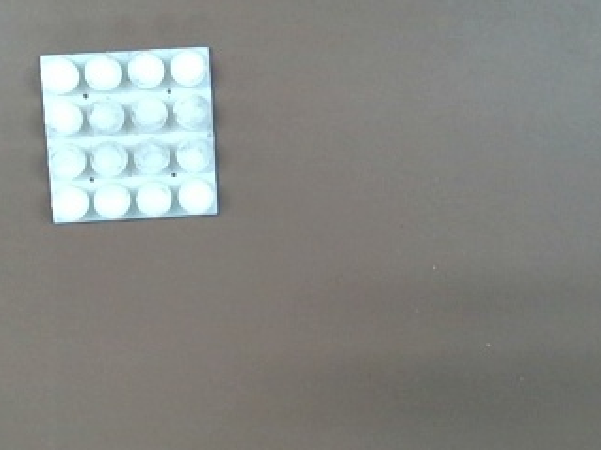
Please determine how far apart the spot at (x=392, y=155) and the spot at (x=445, y=373) are.
A) 185 mm
B) 378 mm
C) 91 mm
A
how about the spot at (x=445, y=373), is it farther than 900 mm from the camera
A) No
B) Yes
A
Need depth of the spot at (x=392, y=155) from the camera.
A) 5931 mm
B) 2742 mm
C) 586 mm
D) 1267 mm
C
please estimate depth for the spot at (x=473, y=392)
A) 256 mm
B) 624 mm
C) 164 mm
D) 400 mm
B
Distance between the spot at (x=210, y=34) and the spot at (x=473, y=392) please
A) 171 mm
B) 360 mm
B
How far is the spot at (x=183, y=108) to the spot at (x=317, y=113)?
A) 104 mm
B) 205 mm
A
I want to know how far the spot at (x=183, y=108) is from the camera.
A) 334 mm
B) 884 mm
C) 543 mm
C
Could you estimate how far the spot at (x=257, y=381) is from the camera?
A) 1168 mm
B) 594 mm
B
